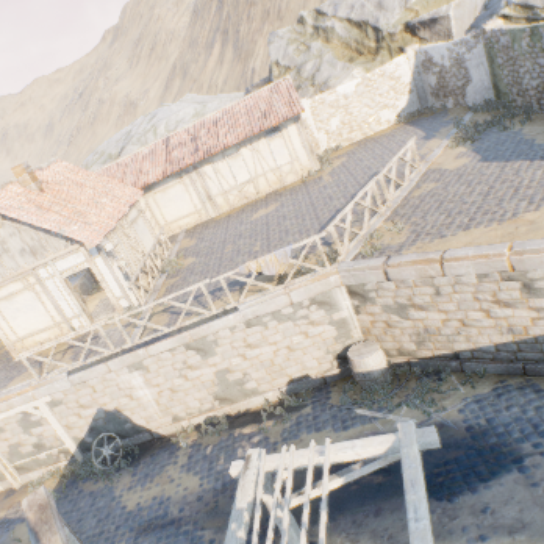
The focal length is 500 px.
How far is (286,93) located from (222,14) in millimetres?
54287

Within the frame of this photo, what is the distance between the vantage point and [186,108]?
39879 mm

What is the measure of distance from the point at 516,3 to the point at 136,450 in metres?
22.4

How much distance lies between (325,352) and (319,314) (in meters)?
1.29

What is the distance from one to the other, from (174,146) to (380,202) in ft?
46.3

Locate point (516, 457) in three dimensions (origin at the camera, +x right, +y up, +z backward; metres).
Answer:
(5.02, -3.89, -10.69)

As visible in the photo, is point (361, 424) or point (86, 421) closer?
point (361, 424)

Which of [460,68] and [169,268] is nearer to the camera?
[169,268]

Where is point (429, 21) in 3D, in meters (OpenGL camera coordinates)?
(7.69, 12.44, -27.18)

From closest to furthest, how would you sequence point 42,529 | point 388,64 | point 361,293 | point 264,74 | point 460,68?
point 42,529
point 361,293
point 460,68
point 388,64
point 264,74

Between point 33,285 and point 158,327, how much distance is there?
6.33 metres

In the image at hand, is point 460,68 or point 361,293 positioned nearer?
point 361,293

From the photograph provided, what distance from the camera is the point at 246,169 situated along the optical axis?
84.4 feet

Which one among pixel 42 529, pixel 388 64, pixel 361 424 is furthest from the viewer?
pixel 388 64

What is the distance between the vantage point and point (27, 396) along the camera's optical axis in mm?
15332

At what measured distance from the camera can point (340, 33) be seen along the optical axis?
1253 inches

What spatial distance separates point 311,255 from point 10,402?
35.9 ft

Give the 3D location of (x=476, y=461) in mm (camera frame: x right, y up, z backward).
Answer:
(4317, -4113, -10927)

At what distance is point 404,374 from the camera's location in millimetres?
14446

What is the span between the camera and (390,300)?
1375 cm

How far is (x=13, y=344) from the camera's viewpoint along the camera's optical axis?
18721mm

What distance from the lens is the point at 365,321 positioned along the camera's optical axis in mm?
14581

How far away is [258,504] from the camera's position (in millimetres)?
7855
